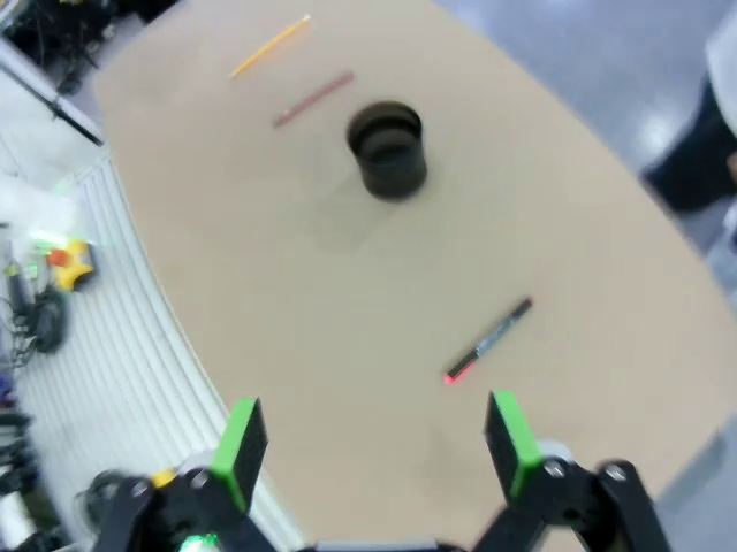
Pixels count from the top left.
**Question:** Compute the norm of the vector from pixel (67, 436) to pixel (195, 315). Use inches. Answer in a sentence.
**Answer:** It's about 20 inches.

**Question:** Compute the norm of the vector from pixel (191, 209) to pixel (620, 38). Use inches. Answer in a sentence.
**Answer:** It's about 82 inches.

**Question:** Compute the norm of the vector from pixel (248, 248) to pixel (270, 407). Use inches. Answer in a sentence.
**Answer:** It's about 8 inches.

**Question:** At what distance from the camera does pixel (195, 315) appear? Use inches. Tell me briefly.
**Answer:** 21 inches from the camera.

**Question:** Tell me the distance from the viewpoint to pixel (191, 209). Use inches. Tell me briefly.
**Answer:** 22 inches from the camera.

**Question:** Looking at this photo, what's the depth of pixel (620, 38)? Use inches. Tell me briefly.
**Answer:** Looks like 60 inches.

